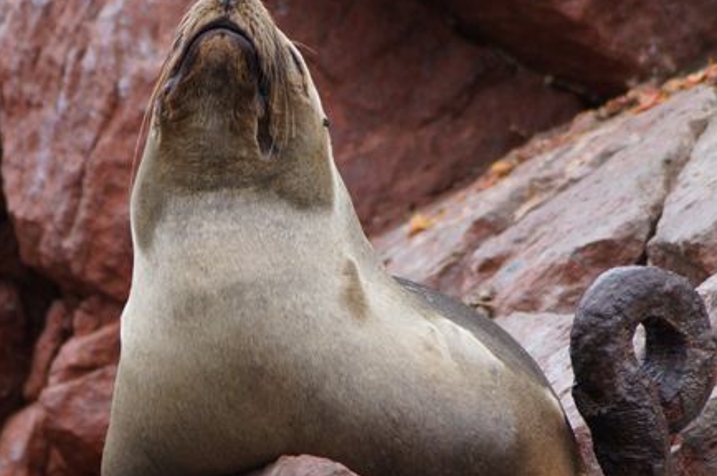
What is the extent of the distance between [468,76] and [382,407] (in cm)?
779

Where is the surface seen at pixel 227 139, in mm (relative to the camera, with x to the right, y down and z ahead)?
(-299, -224, 7698)

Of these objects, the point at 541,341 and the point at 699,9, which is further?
the point at 699,9

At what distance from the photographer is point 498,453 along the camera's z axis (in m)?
7.45

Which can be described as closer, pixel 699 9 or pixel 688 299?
pixel 688 299

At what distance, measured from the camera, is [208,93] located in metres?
7.63

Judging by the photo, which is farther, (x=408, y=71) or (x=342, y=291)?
(x=408, y=71)

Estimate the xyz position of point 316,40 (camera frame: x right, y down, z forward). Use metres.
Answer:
(-0.19, -0.87, 14.92)

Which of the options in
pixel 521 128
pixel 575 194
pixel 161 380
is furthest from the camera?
pixel 521 128

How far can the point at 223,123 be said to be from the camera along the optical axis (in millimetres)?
7679

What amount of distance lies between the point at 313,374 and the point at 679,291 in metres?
0.98

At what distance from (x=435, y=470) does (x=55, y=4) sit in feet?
27.0

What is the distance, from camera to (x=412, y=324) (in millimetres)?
7698

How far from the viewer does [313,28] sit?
1489 centimetres

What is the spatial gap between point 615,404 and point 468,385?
0.36 meters

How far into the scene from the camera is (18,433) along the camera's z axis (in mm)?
14944

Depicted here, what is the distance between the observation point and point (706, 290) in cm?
924

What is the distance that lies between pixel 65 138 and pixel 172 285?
285 inches

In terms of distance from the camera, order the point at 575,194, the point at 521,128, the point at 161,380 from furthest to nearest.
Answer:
the point at 521,128 > the point at 575,194 > the point at 161,380

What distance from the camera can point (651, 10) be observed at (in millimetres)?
14131

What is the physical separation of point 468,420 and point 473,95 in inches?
301

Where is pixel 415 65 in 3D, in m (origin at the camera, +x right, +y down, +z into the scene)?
(0.25, -0.76, 15.00)

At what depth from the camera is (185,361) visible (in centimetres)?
731
